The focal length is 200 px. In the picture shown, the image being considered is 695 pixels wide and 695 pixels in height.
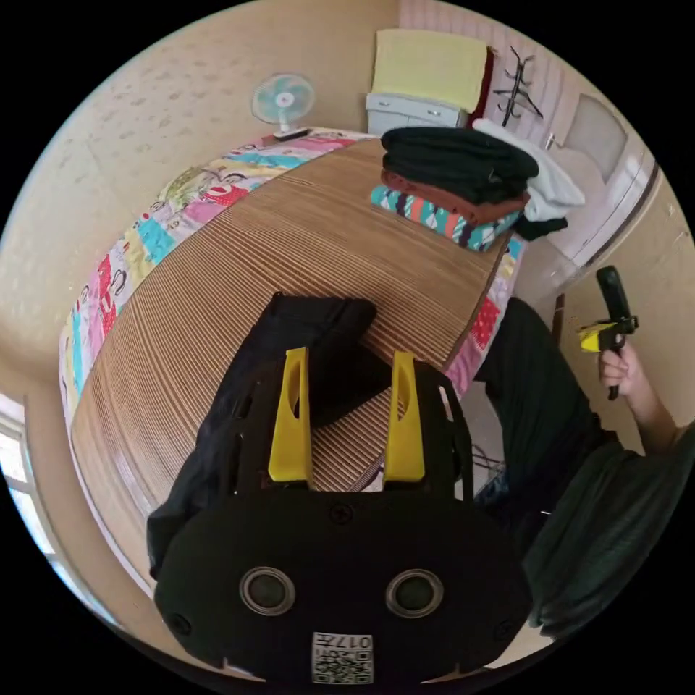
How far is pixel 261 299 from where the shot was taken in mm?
393

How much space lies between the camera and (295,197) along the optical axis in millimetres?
521

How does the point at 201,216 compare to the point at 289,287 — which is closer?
the point at 289,287

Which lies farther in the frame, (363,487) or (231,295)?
(231,295)

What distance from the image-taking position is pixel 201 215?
1.754 feet

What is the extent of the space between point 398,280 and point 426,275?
0.067 meters

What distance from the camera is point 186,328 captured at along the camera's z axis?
0.373 meters

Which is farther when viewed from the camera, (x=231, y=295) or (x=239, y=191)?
(x=239, y=191)

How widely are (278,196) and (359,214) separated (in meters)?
0.301

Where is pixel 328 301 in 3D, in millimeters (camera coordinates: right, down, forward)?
(-40, -95, 357)

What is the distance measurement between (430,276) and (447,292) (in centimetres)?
5.2

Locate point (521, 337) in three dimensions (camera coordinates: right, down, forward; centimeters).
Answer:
(39.4, -3.9, 37.5)

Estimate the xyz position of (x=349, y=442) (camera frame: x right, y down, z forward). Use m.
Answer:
(-0.002, 0.132, 0.293)

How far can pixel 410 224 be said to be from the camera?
46.9 cm

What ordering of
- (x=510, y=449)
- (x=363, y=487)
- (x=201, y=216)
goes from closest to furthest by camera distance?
(x=363, y=487) → (x=510, y=449) → (x=201, y=216)

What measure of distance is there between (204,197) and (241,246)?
0.550 m

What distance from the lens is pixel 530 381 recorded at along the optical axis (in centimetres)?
34.8

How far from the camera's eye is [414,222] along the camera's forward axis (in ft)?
1.550

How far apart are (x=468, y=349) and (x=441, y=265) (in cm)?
20.7

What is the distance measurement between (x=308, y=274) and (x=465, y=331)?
338 millimetres

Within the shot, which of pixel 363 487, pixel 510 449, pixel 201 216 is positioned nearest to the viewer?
pixel 363 487

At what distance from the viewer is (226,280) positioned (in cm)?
41.3

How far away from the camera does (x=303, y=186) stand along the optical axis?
1.784 feet
